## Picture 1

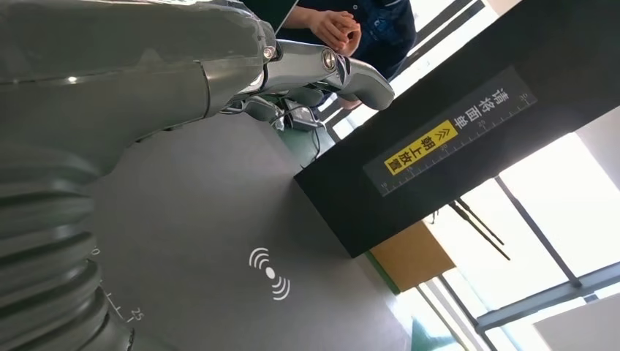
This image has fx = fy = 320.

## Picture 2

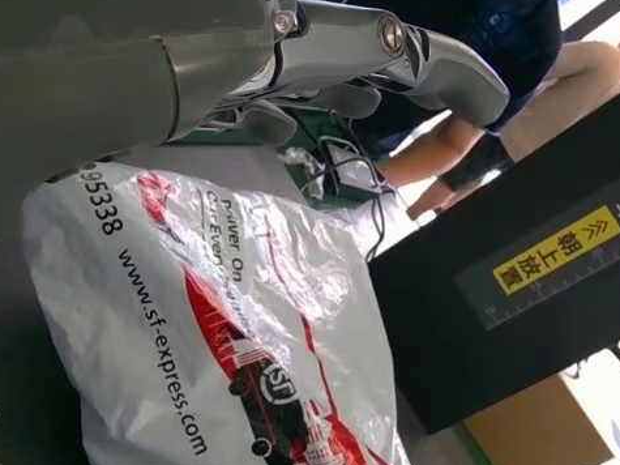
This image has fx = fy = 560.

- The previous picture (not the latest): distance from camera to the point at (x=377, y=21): 1.032 m.
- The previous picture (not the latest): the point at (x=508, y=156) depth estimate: 0.370 m.
